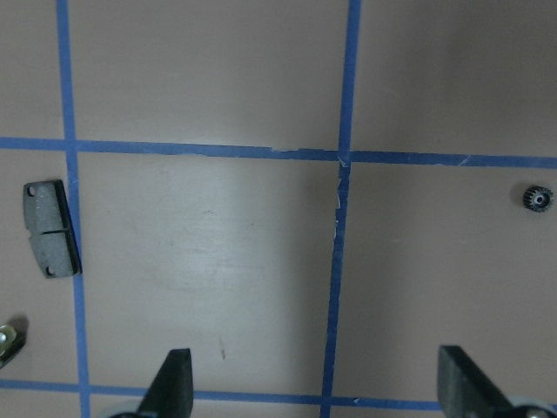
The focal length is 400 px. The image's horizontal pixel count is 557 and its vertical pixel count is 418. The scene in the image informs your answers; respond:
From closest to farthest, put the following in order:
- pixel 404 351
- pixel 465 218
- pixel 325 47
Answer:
pixel 325 47
pixel 465 218
pixel 404 351

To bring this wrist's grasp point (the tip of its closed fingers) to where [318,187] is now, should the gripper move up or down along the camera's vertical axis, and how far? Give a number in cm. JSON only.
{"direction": "up", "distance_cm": 7.8}

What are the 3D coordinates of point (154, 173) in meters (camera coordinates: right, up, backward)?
(-0.112, 0.033, -0.358)

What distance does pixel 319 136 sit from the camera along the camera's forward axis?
1.142 feet

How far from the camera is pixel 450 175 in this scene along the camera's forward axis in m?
0.352

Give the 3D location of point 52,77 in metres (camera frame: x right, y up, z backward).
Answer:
(-0.195, 0.114, -0.343)

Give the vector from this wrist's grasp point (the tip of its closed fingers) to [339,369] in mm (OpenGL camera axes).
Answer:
(45, -98, -233)

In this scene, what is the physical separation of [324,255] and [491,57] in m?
0.218

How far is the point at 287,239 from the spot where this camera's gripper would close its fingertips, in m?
0.210

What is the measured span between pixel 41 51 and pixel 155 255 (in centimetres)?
19.9

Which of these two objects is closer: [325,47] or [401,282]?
[325,47]

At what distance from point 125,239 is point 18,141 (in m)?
0.126

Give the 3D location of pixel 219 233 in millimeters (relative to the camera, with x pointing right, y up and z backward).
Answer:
(-56, -21, -368)

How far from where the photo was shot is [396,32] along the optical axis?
330mm

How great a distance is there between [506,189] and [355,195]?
0.131 m

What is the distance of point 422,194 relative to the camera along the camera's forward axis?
1.170 feet

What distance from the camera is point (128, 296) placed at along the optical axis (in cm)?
38.3

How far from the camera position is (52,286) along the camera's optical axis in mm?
382

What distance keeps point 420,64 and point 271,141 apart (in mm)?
139

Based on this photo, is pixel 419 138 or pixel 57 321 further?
pixel 57 321

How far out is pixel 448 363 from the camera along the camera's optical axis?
0.443 feet

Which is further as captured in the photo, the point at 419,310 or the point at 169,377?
the point at 419,310

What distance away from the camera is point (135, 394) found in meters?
0.404

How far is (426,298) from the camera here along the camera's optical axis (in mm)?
376

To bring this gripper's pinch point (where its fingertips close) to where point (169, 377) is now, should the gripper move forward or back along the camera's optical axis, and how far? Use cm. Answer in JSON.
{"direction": "back", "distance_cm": 3.8}

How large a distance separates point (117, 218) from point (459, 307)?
0.328 m

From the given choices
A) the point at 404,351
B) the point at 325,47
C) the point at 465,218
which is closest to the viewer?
the point at 325,47
